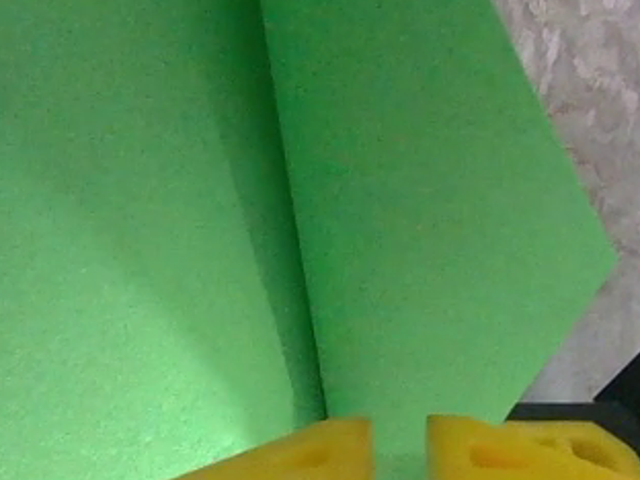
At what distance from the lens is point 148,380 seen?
12.9cm

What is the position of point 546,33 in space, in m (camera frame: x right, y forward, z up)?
(0.055, 0.188, 0.050)

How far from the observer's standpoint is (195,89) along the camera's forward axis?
0.12 metres

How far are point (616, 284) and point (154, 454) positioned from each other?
19.6 cm

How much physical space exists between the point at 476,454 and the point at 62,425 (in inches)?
2.58

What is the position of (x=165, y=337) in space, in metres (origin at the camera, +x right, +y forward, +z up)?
(-0.024, 0.128, -0.015)

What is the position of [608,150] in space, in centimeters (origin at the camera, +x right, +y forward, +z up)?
(8.8, 23.8, 2.7)

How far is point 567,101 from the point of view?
0.21 metres

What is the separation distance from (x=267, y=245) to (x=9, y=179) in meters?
0.05

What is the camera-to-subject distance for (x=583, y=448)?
188 mm

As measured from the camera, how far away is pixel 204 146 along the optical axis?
12.0cm

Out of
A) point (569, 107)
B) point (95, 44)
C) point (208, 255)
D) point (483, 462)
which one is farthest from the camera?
point (569, 107)

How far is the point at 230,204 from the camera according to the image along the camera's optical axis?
128mm

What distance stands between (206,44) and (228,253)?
3.4 cm

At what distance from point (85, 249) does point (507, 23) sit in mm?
108

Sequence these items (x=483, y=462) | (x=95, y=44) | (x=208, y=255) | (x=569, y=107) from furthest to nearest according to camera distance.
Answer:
1. (x=569, y=107)
2. (x=208, y=255)
3. (x=95, y=44)
4. (x=483, y=462)

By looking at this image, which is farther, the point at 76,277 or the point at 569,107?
the point at 569,107

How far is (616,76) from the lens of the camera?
22.6 centimetres

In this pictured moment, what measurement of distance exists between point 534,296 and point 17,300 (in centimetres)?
6.7

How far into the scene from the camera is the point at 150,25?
0.353ft

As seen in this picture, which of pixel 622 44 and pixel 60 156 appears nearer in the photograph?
pixel 60 156

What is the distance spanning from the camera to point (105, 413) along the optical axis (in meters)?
0.12

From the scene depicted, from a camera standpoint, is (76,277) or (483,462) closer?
(483,462)
